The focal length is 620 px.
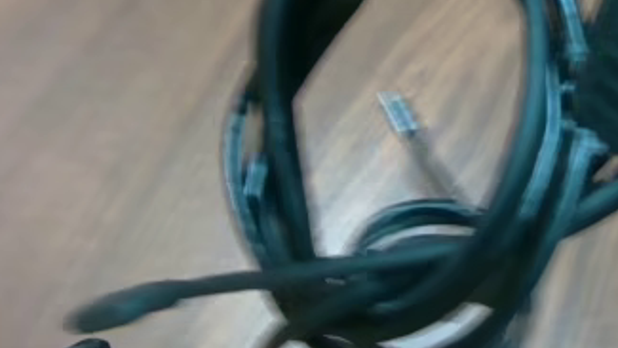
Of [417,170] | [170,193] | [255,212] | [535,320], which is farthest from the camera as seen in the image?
[170,193]

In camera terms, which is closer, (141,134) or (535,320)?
(535,320)

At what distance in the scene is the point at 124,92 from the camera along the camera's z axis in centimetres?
47.5

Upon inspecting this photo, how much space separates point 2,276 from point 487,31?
1.169 feet

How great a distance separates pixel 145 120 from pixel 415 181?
19.7cm

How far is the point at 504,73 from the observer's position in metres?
0.408

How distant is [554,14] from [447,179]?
0.293 metres

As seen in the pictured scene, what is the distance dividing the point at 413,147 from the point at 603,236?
5.20 inches

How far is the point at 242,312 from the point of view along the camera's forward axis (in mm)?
382

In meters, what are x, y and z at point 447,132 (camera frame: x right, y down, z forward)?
(0.092, -0.028, 0.399)

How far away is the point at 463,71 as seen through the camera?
0.417 meters

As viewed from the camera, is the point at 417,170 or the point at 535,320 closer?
the point at 535,320

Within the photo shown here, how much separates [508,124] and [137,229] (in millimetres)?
248

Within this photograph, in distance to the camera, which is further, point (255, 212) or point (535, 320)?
point (535, 320)

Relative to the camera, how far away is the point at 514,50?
414mm

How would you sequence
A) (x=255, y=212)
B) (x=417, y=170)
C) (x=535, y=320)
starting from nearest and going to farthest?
(x=255, y=212)
(x=535, y=320)
(x=417, y=170)

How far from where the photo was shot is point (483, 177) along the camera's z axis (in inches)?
14.97

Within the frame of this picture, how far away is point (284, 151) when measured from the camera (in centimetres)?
13.8

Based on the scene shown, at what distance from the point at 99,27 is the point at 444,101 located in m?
0.273

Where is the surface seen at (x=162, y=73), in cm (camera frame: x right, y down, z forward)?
(-10.3, -7.3, 47.4)

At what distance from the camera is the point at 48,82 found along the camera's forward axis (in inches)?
19.47

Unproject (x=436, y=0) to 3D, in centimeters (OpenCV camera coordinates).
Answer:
(9.5, -12.9, 44.7)

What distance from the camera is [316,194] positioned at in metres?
0.403
